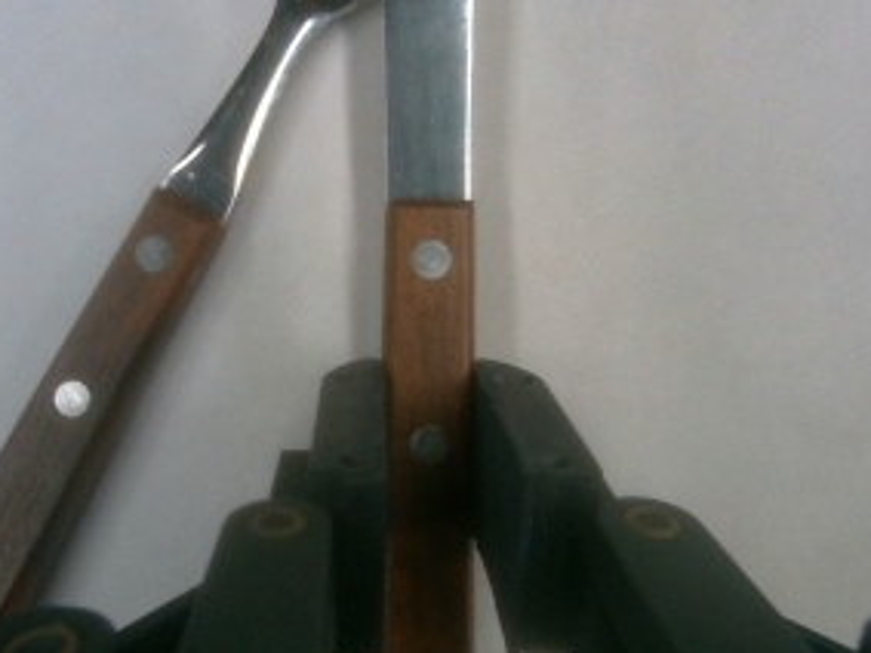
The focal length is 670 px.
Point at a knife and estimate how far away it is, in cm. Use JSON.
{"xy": [429, 309], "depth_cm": 8.7}
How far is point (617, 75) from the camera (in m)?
0.123
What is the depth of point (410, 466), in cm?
8.9
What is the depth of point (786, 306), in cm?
12.1
